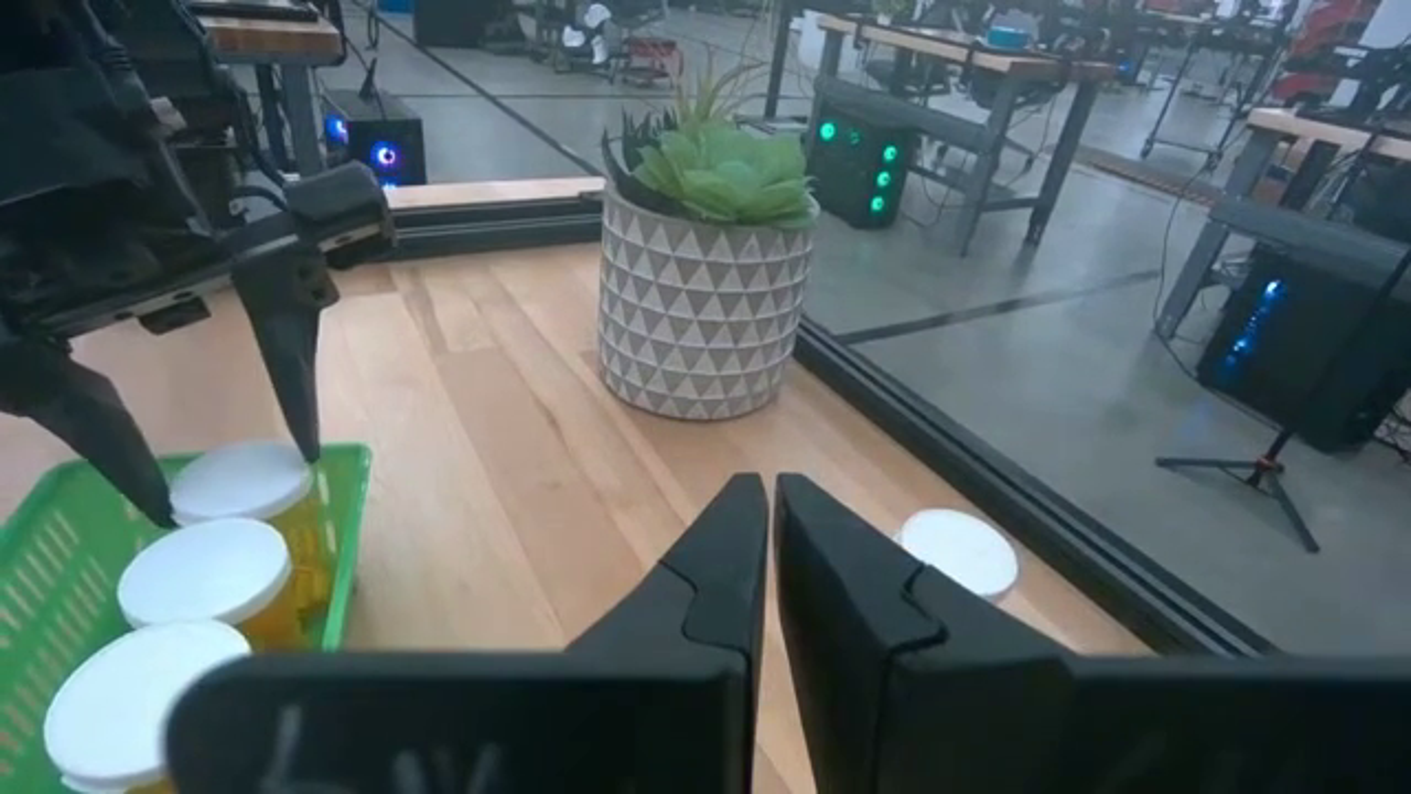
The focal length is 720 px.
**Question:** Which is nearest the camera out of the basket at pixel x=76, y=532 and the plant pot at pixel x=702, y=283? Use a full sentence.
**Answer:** Measured from the camera, the closer of the basket at pixel x=76, y=532 and the plant pot at pixel x=702, y=283 is the basket.

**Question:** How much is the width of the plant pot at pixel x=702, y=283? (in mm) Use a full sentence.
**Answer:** For the plant pot at pixel x=702, y=283, the width is 122 mm.

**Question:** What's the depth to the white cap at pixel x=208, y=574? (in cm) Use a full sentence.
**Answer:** The camera is separated from the white cap at pixel x=208, y=574 by 22.6 cm.

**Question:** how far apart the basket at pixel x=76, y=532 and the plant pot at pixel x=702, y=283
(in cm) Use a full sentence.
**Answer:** The basket at pixel x=76, y=532 and the plant pot at pixel x=702, y=283 sit about 29.4 cm from each other.

